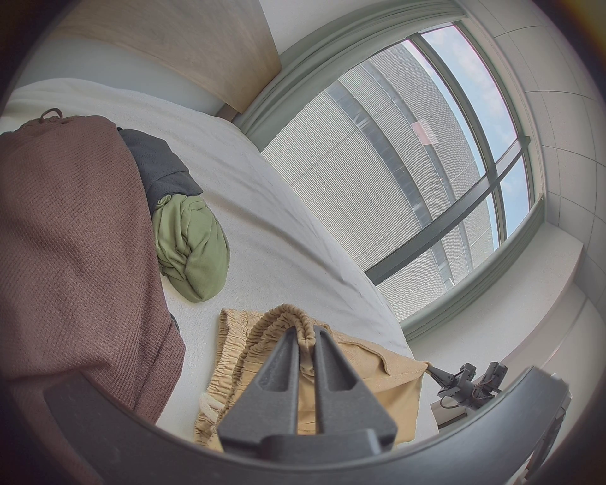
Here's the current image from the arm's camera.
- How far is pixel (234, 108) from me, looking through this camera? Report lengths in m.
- approximately 0.717 m
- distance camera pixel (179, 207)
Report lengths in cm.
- approximately 15.3 cm
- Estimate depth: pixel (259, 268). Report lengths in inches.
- approximately 10.9 in
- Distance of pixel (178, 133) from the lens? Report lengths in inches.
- approximately 11.4 in
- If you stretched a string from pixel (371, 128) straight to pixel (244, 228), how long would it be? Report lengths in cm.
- approximately 114.9 cm
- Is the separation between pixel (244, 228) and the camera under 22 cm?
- no
